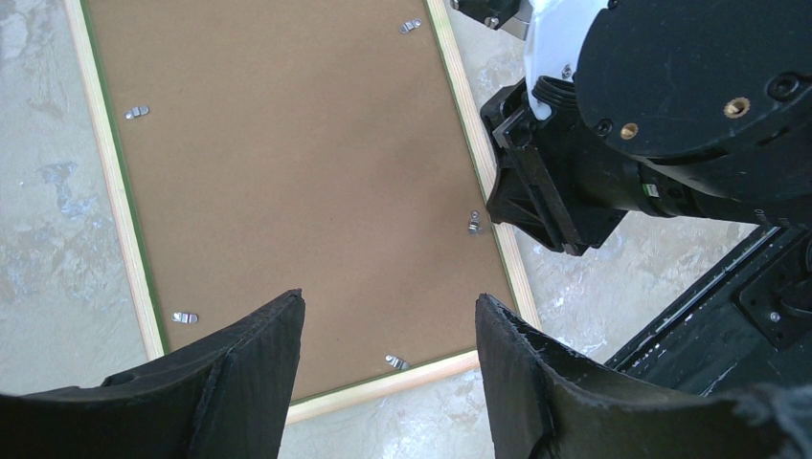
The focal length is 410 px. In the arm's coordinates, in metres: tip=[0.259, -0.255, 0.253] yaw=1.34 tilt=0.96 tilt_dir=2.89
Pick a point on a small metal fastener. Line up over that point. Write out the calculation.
Small metal fastener: pixel (184, 317)
Going straight down, the gripper lands at: (392, 289)
Gap right in the picture ≈ -0.182 m
Gap up in the picture ≈ -0.026 m
Picture right, in the arm's axes = (cos(yaw), sin(yaw)) = (cos(1.34), sin(1.34)) = (0.229, 0.973)
Picture up, in the arm's axes = (-sin(yaw), cos(yaw)) = (-0.973, 0.229)
Move = gap right × picture right + gap up × picture up = -0.182 × (0.229, 0.973) + (-0.026) × (-0.973, 0.229) = (-0.016, -0.183) m
New position = tip + move = (0.259, -0.255) + (-0.016, -0.183) = (0.243, -0.438) m
Distance to move = √((-0.016)² + (-0.183)²) = 0.184 m
Already lined up (within 0.02 m)? 0.184 ≥ 0.02, so no
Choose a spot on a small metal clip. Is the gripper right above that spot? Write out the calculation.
Small metal clip: pixel (410, 24)
Going straight down, the gripper lands at: (392, 289)
Gap right in the picture ≈ 0.014 m
Gap up in the picture ≈ 0.253 m
Picture right, in the arm's axes = (cos(yaw), sin(yaw)) = (cos(1.34), sin(1.34)) = (0.229, 0.973)
Picture up, in the arm's axes = (-sin(yaw), cos(yaw)) = (-0.973, 0.229)
Move = gap right × picture right + gap up × picture up = 0.014 × (0.229, 0.973) + 0.253 × (-0.973, 0.229) = (-0.243, 0.072) m
New position = tip + move = (0.259, -0.255) + (-0.243, 0.072) = (0.016, -0.183) m
Distance to move = √((-0.243)² + 0.072²) = 0.253 m
Lined up (within 0.02 m)? 0.253 ≥ 0.02, so no
